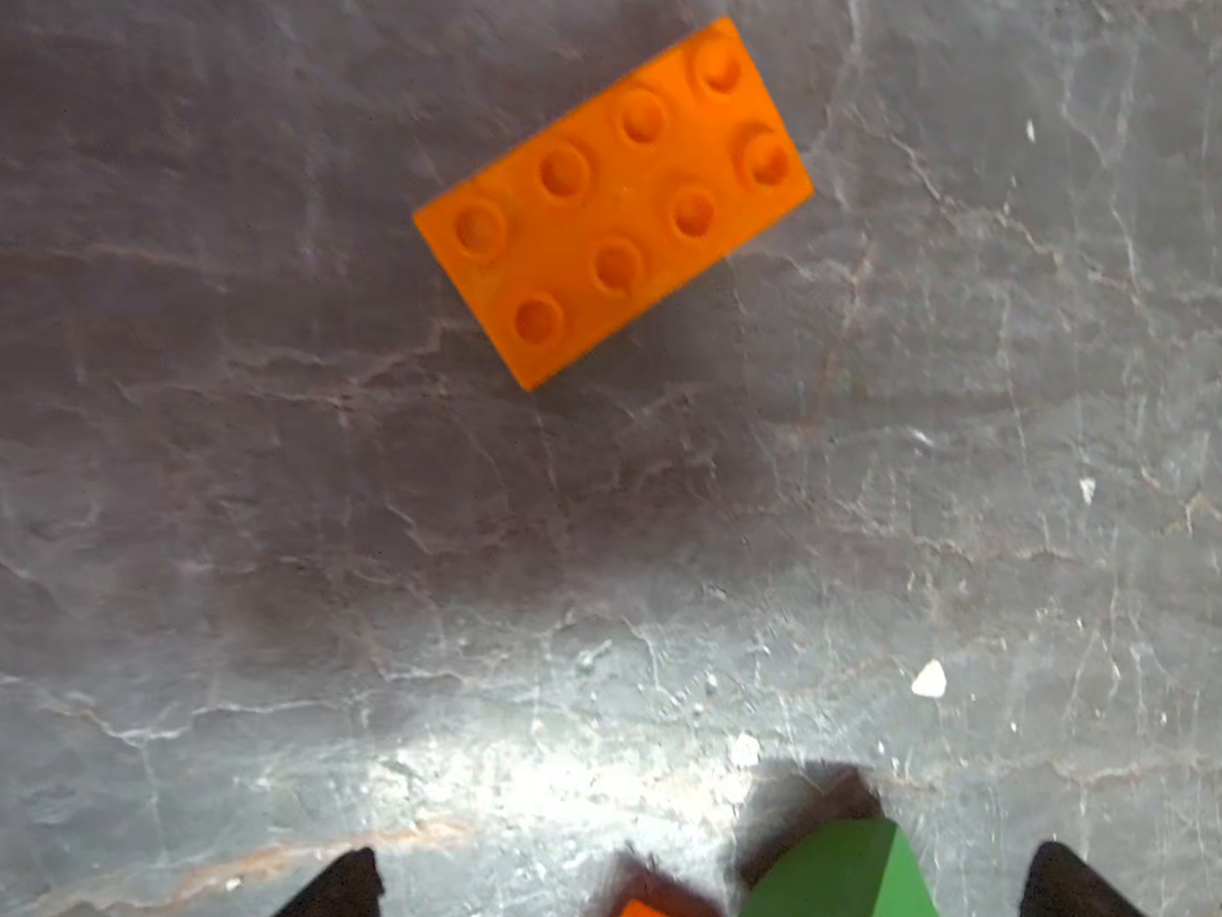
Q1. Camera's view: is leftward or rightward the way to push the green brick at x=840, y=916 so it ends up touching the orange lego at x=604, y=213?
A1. Leftward.

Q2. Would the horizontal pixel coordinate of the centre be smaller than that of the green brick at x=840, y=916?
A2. Yes.

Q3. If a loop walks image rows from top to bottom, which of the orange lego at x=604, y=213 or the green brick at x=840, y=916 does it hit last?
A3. The green brick.

